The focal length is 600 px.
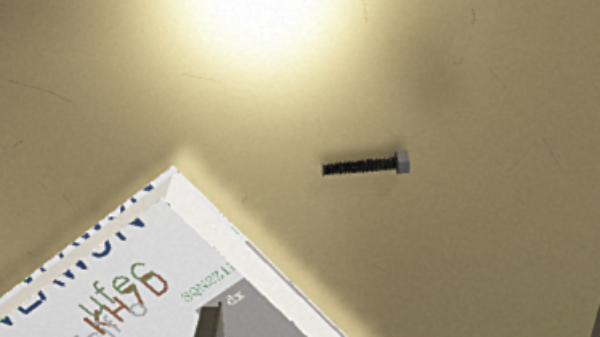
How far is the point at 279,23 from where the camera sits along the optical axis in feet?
0.604

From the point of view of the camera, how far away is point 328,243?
0.733 ft

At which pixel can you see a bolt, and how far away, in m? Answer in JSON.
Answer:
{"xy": [371, 166], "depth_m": 0.203}

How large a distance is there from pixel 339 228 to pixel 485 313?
0.073m

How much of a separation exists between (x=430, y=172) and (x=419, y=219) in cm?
1.9

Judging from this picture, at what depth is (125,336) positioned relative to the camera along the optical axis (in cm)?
21.2

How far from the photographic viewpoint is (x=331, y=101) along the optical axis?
0.197 meters

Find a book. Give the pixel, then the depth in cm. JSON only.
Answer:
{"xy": [141, 328], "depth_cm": 21.0}

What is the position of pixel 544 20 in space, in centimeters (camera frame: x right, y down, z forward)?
(7.7, -4.7, 18.7)

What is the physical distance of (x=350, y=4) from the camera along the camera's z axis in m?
0.182

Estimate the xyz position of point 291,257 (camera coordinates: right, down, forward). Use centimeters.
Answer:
(-0.3, 3.3, 22.6)

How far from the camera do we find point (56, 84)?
0.191 metres

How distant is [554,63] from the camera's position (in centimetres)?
19.4

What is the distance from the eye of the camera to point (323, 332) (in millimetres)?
232
